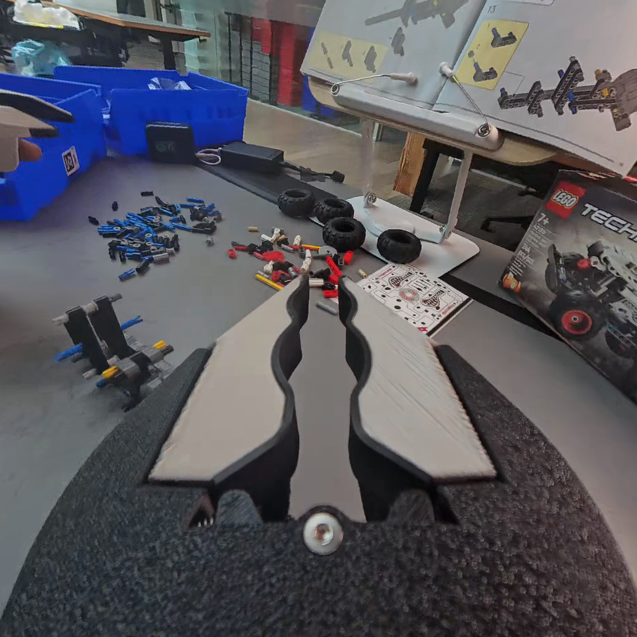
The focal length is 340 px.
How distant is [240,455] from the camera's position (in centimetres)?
6.8

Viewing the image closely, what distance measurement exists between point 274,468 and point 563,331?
0.379 metres

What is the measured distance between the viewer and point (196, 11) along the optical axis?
16.046 ft

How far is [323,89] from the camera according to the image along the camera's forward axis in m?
0.444

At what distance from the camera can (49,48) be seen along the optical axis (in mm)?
2251

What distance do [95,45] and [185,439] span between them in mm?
4057

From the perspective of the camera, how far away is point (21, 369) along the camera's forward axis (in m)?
0.252

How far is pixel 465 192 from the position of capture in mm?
2910

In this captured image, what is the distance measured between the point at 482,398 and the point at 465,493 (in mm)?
25

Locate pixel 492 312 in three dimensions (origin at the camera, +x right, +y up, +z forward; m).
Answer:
(0.196, 0.006, 0.376)

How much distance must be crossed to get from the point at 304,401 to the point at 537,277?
0.956 ft

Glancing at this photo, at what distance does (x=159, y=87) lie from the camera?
652 millimetres

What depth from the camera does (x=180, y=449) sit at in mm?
69

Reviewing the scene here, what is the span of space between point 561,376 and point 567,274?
10.2cm

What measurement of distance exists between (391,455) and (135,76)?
0.927 meters

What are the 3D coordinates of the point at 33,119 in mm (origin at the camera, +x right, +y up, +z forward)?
(-192, 134, 235)

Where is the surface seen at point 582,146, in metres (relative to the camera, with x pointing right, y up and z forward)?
(0.233, 0.151, 0.292)

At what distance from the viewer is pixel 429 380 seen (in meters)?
0.084
